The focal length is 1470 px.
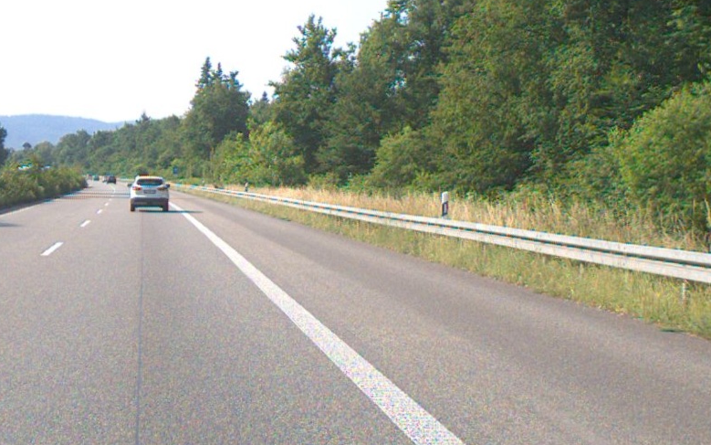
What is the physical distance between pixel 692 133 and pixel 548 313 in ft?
110

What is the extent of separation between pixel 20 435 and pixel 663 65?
5687cm

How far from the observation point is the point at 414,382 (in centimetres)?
1119

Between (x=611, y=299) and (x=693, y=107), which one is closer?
(x=611, y=299)

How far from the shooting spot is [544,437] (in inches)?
352

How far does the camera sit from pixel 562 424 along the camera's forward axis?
9492 mm

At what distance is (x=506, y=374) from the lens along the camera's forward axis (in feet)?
38.8

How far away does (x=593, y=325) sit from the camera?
15.9 m

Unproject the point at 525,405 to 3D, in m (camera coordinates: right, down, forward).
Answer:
(1.13, 1.17, 10.20)

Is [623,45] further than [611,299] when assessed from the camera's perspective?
Yes

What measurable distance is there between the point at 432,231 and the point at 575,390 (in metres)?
21.6

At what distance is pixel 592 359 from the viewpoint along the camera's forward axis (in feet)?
42.3

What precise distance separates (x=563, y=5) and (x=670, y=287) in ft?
156

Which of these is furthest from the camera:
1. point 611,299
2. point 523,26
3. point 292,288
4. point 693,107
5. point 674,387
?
point 523,26

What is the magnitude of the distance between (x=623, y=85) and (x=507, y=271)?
38.8 metres

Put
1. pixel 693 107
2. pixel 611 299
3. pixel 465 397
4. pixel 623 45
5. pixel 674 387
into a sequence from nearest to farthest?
1. pixel 465 397
2. pixel 674 387
3. pixel 611 299
4. pixel 693 107
5. pixel 623 45

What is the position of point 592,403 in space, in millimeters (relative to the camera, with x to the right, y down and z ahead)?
(1616, 1181, 10427)

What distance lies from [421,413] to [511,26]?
58093 mm

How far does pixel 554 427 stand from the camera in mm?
9261

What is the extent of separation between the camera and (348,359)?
12.5 meters

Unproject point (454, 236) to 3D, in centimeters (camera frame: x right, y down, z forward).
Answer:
(186, 25, 2838)

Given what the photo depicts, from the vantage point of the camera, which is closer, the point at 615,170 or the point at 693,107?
the point at 693,107

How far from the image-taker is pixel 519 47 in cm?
7223
